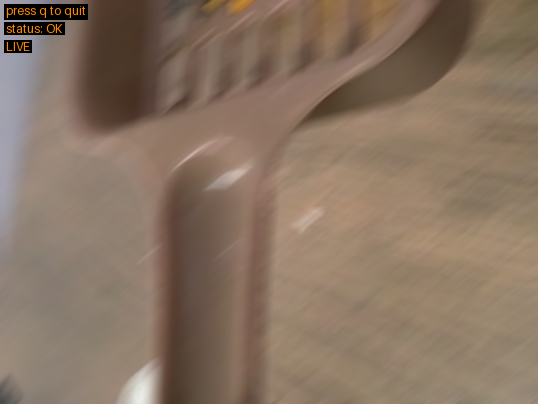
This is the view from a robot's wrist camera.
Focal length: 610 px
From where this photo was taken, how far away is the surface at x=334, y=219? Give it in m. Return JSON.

{"result_m": 0.284}

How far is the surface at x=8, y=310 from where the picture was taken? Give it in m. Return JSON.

{"result_m": 0.685}

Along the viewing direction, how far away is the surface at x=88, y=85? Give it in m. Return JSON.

{"result_m": 0.131}

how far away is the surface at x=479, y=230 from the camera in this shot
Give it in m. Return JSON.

{"result_m": 0.224}

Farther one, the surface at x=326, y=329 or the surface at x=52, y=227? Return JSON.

{"result": "surface at x=52, y=227"}

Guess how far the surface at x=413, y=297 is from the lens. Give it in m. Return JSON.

{"result_m": 0.242}

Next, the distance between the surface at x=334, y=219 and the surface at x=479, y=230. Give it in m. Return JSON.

{"result_m": 0.076}

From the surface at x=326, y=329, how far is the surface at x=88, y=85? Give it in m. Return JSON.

{"result_m": 0.180}

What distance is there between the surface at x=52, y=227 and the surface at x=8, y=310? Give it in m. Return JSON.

{"result_m": 0.154}

